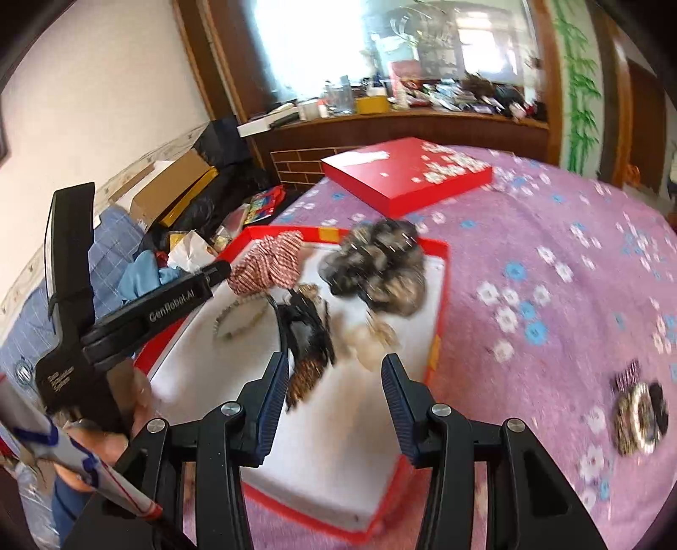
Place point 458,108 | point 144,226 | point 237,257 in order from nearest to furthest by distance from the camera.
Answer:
1. point 237,257
2. point 458,108
3. point 144,226

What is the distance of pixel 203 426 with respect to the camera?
0.065 metres

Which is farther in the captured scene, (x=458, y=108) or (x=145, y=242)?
(x=145, y=242)

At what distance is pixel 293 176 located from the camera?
41.53 inches

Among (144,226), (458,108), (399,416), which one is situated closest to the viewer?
(399,416)

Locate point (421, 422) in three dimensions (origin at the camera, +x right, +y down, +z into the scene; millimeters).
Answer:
(28, 42, 72)

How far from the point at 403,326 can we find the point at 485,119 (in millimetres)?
666

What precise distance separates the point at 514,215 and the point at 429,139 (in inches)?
18.47

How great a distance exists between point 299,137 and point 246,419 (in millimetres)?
1017

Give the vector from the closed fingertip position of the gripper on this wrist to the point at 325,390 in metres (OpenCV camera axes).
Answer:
(-0.008, 0.039, 0.059)

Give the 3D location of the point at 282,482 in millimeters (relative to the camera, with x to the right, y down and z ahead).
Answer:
(-36, 133, 142)

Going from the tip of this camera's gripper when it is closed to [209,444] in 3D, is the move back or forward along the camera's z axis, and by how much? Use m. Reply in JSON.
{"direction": "back", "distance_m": 0.071}

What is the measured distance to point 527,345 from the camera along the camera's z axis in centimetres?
17.3

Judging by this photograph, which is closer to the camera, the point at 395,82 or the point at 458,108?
the point at 458,108

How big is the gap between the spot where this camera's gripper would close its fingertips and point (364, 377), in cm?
7.1

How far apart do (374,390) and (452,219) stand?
0.253 metres

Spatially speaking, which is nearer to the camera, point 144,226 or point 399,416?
point 399,416

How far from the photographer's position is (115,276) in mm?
821

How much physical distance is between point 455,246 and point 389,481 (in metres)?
0.252

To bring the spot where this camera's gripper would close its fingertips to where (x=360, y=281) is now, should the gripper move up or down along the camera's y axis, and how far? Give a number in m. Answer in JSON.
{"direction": "up", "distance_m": 0.046}

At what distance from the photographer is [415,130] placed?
62.2 centimetres

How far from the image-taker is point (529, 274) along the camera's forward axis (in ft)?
0.725

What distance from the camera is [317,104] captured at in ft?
2.361

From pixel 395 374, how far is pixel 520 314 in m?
0.175

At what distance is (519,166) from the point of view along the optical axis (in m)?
0.399

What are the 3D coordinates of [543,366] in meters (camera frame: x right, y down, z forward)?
(0.171, 0.061, 0.155)

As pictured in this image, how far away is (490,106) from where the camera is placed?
1.537 feet
